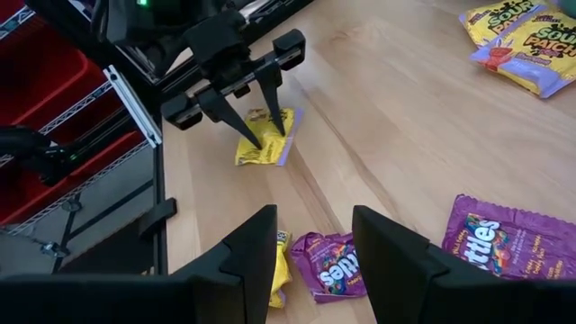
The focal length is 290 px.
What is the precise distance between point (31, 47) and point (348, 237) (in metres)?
1.858

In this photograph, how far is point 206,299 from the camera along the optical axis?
37 millimetres

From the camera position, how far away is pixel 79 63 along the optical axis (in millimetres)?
1371

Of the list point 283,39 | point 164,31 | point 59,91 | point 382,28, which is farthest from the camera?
point 59,91

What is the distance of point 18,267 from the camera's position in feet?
6.881

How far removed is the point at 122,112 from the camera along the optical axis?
1.842 feet

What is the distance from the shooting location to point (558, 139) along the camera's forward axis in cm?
20.9

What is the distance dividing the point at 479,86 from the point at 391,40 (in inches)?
5.24

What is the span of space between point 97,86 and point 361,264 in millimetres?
1624

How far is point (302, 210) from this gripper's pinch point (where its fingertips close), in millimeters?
169

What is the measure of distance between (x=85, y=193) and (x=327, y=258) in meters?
2.717

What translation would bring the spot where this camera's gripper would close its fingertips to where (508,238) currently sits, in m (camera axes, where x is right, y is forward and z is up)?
(0.129, 0.073, -0.028)

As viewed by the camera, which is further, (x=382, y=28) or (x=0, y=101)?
(x=0, y=101)

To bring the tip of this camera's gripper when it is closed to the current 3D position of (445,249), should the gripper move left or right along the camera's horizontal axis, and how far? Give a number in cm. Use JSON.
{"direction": "right", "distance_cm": 9.4}

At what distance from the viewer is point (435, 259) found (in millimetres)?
65

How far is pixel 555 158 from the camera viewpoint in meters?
0.202

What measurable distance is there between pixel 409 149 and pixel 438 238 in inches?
3.33

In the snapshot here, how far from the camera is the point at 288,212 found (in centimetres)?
28.1

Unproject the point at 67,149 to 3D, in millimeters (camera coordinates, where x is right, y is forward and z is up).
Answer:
(-436, 568, 27)

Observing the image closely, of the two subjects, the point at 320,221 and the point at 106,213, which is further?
the point at 106,213

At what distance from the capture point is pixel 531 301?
3.8 centimetres

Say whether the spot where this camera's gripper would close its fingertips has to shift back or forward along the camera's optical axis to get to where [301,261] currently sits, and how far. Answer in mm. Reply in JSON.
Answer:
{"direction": "forward", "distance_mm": 124}

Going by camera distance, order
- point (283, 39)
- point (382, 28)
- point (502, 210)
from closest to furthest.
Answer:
point (502, 210)
point (283, 39)
point (382, 28)

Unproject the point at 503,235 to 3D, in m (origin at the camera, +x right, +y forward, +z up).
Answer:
(0.137, 0.184, -0.046)

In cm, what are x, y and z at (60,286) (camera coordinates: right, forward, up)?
(-2.7, 3.4, -1.5)

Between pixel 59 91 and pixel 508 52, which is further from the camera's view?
pixel 59 91

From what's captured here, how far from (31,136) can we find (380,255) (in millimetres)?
662
